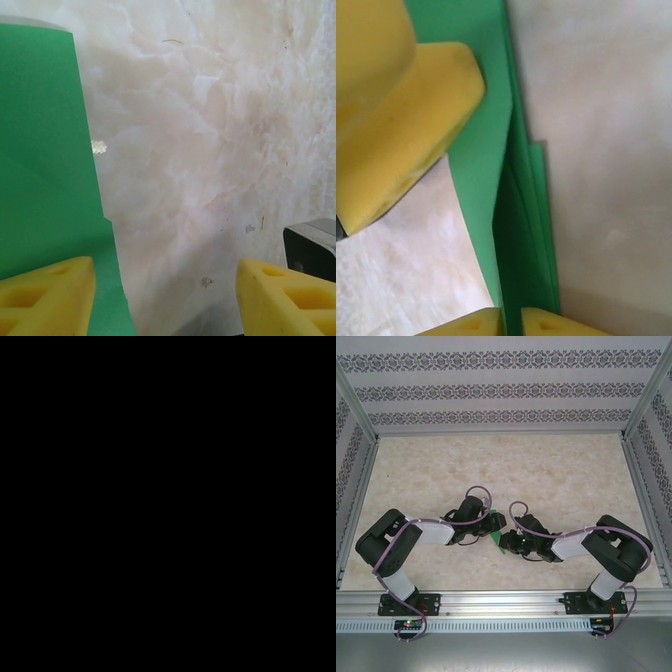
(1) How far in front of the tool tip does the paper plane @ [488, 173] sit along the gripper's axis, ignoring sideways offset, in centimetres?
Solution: 2.4cm.
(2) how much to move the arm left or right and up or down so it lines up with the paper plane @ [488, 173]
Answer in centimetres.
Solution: Left 0.7cm / up 3.4cm.
